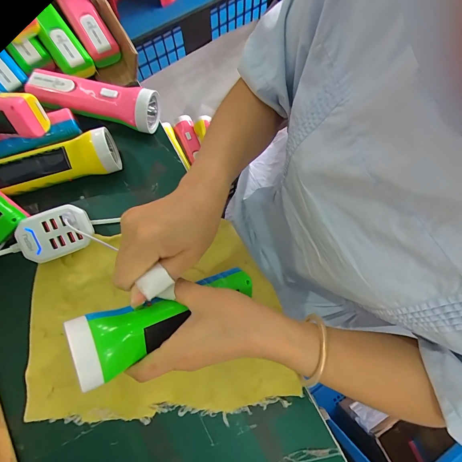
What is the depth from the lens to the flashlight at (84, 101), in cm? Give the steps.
Edge pixels: (28, 79), (160, 115)
True size across the view ≈ 18.3 cm
Apparent size = sqrt((160 - 28)^2 + (115 - 79)^2) = 137 px
Focal length ≈ 290 px
Distance = focal length * true size / apparent size = 290 * 18.3 / 137 = 38.7 cm
